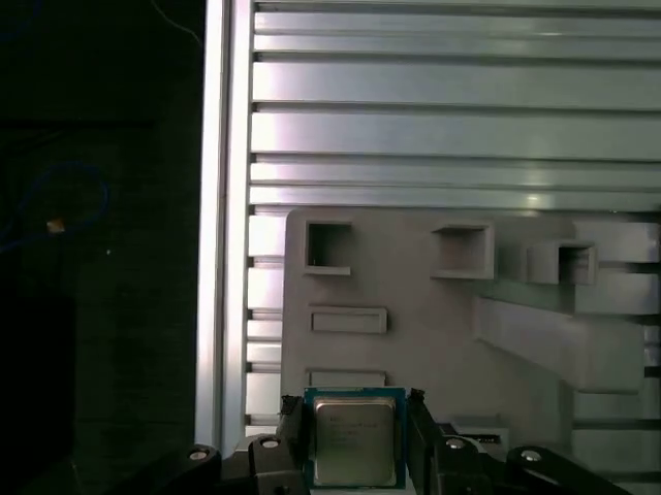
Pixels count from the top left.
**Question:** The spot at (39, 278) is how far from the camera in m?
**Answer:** 1.150 metres

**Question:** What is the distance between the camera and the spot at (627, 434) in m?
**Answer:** 0.307 metres

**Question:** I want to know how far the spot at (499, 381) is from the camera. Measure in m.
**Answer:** 0.302 metres

